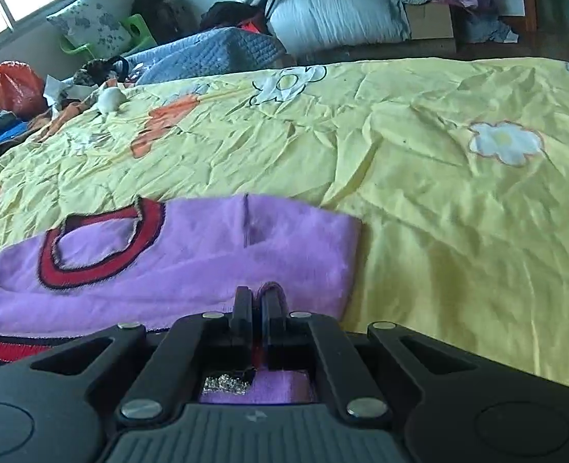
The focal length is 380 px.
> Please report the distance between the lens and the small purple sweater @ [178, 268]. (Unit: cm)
28
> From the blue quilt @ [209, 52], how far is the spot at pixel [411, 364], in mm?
863
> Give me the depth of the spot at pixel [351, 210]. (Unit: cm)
27
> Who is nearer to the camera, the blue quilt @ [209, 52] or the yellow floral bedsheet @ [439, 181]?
yellow floral bedsheet
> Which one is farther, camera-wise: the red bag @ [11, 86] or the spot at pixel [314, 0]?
spot at pixel [314, 0]
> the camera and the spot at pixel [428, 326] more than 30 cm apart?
no
